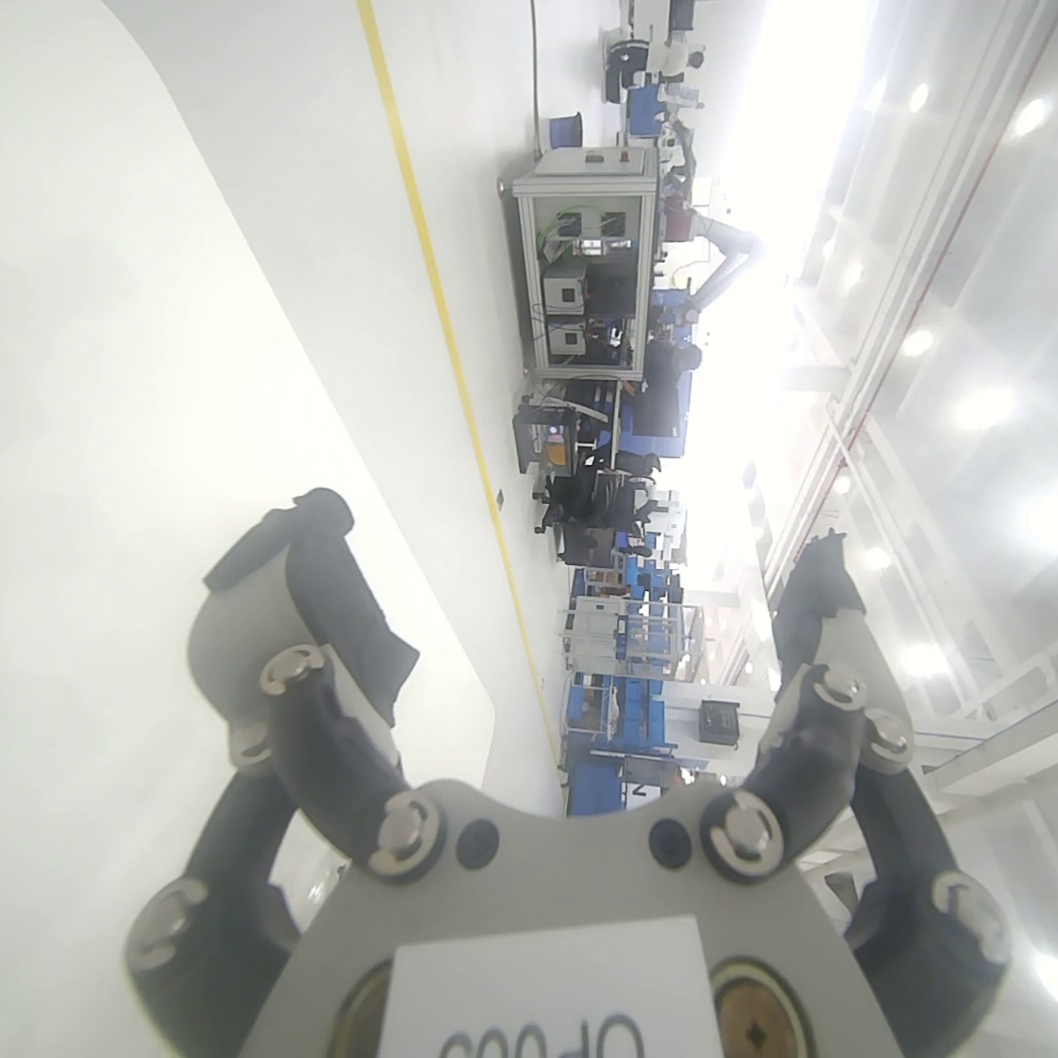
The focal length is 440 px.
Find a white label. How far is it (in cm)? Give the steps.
Pixel: (624, 990)
Edge pixels: (391, 987), (709, 987)
Size in the image = 709 - 391 = 318 px
Real size: about 3.4 cm
Depth = focal length * real size / size in the image = 440 * 3.4 / 318 = 4.7 cm
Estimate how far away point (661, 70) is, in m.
4.53
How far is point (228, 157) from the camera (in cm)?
99.6
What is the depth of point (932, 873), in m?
0.06
